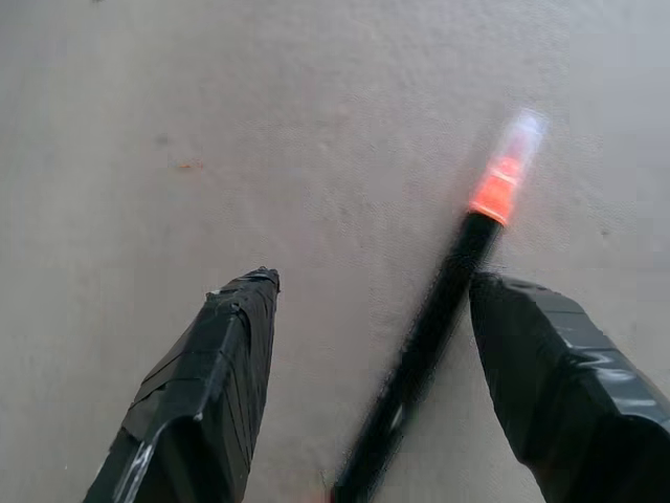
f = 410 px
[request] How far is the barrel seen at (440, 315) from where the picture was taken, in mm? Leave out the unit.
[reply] 103
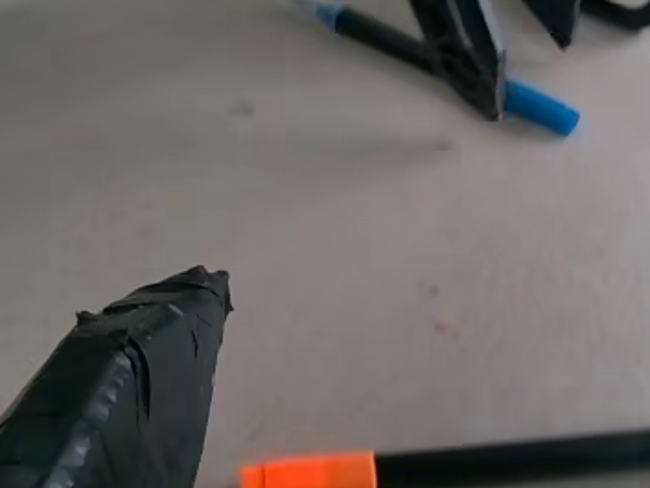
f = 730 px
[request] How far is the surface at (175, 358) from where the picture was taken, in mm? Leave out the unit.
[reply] 84
